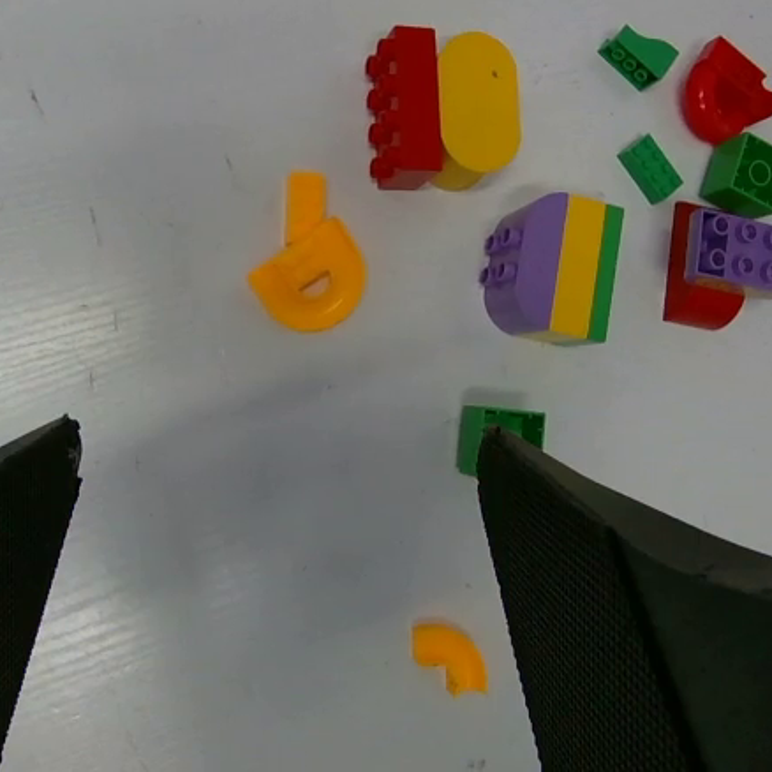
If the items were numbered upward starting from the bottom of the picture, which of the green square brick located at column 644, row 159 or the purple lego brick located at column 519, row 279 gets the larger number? the green square brick
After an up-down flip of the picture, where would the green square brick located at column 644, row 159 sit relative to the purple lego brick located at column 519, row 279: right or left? right
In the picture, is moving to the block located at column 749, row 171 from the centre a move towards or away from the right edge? towards
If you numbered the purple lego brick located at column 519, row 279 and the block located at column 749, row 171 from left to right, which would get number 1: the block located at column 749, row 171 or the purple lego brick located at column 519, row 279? the purple lego brick
